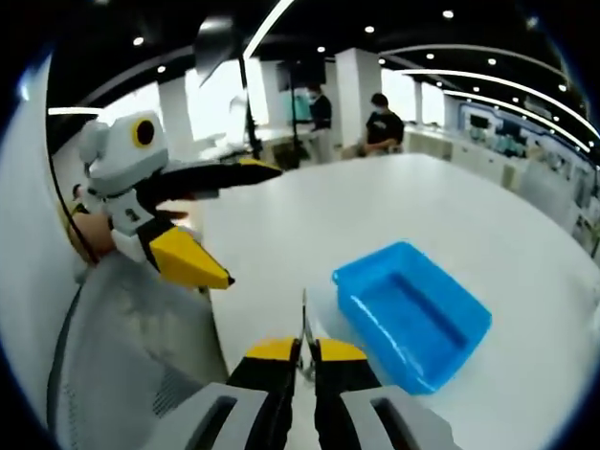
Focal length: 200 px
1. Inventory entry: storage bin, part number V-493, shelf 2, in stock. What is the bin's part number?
The bin's part number is V-493.
2. Estimate the camera's range to pixel (437,314). A rough figure will do.
about 0.19 m
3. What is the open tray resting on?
The open tray is resting on a white table.
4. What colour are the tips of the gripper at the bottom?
Yellow and black
5. How far off is the white table at (309,220) from the blue container at (411,315)? A rough figure will do.
about 0.28 m
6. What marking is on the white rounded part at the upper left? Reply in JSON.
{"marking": "dark round spot with a yellow ring"}
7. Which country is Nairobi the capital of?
Nairobi is the capital of Kenya.
